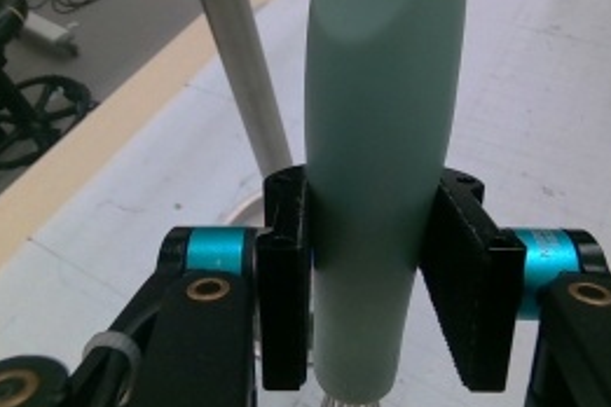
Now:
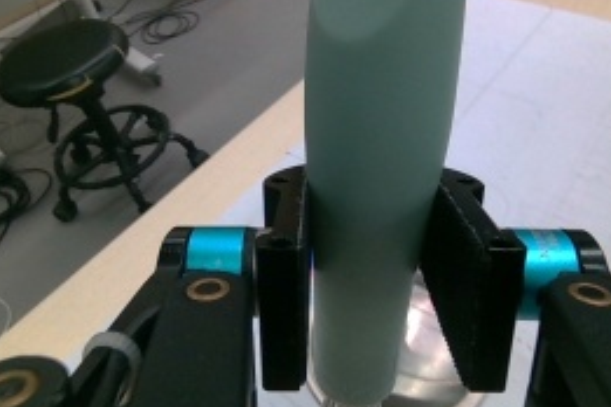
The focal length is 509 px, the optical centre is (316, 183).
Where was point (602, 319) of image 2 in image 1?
on the gripper
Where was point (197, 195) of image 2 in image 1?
[88, 139]
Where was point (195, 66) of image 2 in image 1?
[113, 32]
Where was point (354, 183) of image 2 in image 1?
on the gripper
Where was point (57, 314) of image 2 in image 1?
out of view
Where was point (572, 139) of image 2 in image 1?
[485, 42]
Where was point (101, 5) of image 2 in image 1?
out of view
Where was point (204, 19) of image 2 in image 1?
out of view
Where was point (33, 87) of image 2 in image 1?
out of view
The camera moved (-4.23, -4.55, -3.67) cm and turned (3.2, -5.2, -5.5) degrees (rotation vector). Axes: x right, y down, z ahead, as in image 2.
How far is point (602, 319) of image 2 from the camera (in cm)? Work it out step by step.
In image 1: it moves with the camera, so can't triangulate
Depth ≈ 6.3 cm
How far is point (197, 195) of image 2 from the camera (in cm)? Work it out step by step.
In image 1: (88, 139)
Lens distortion: small
With the camera's turn undone = (88, 139) rotated by (-3.2, 5.2, 5.5) degrees = (146, 150)
Parallax in x = 146 − 197 = -51 px
Pixels from centre = 146 − 316 = -170 px
Depth = (focal length × move right − pixels from centre × move ahead) ÷ parallax = (509 × (-4.23) − (-170) × (-3.67)) ÷ (-51) = (-2153.07 − 623.9) ÷ (-51) = -2776.97 ÷ (-51) = 54.5 cm
